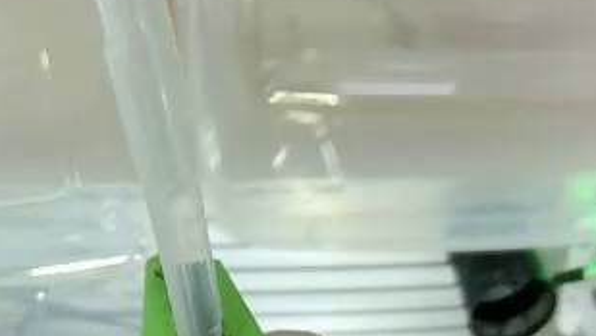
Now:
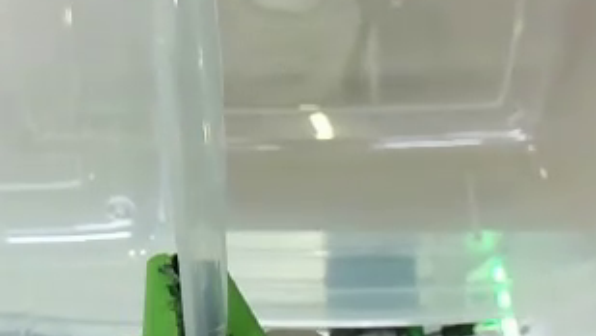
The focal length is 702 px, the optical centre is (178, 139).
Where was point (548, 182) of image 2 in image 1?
out of view
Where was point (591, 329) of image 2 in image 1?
out of view
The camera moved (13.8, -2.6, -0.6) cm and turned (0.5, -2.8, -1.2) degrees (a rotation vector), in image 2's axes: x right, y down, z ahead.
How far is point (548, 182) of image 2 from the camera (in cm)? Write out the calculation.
Match in image 1: out of view, so can't triangulate
Depth by eye ≈ 35.1 cm
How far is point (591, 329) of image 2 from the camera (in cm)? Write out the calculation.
Match in image 1: out of view, so can't triangulate
Depth by eye ≈ 42.7 cm
